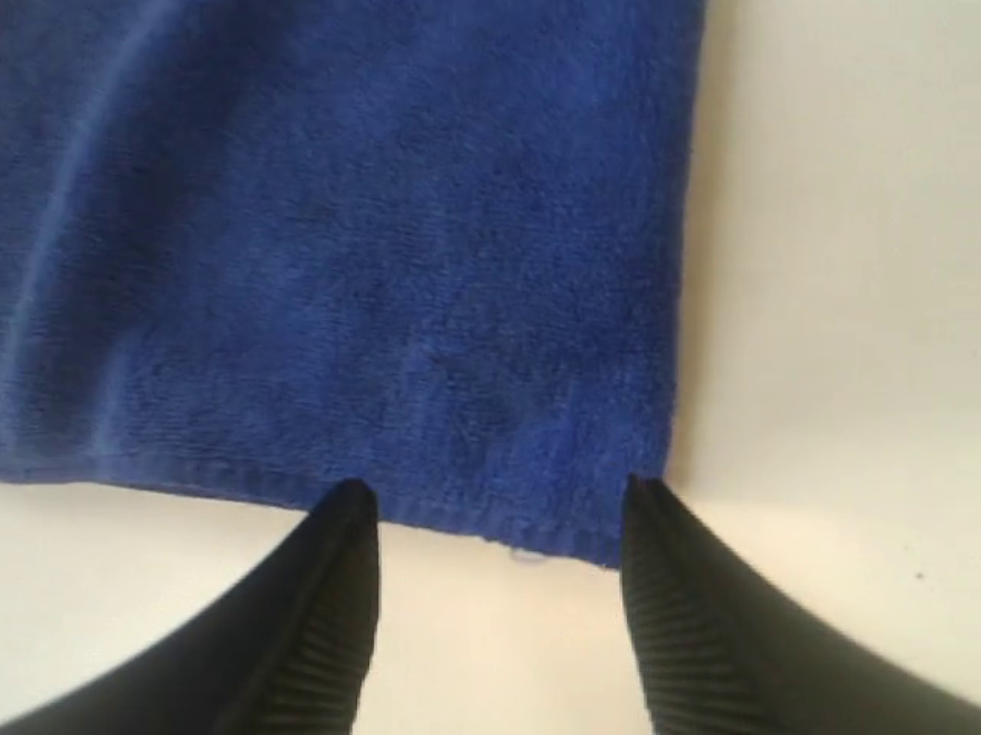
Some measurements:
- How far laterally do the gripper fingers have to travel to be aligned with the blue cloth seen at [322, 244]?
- About 39 mm to the left, I think.
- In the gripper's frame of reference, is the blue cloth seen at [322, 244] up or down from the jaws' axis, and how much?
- I'd say 31 mm up.
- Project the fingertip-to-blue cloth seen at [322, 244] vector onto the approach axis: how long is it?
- It's 66 mm.
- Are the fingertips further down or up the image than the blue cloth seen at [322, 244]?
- In the image, the fingertips appear further down.
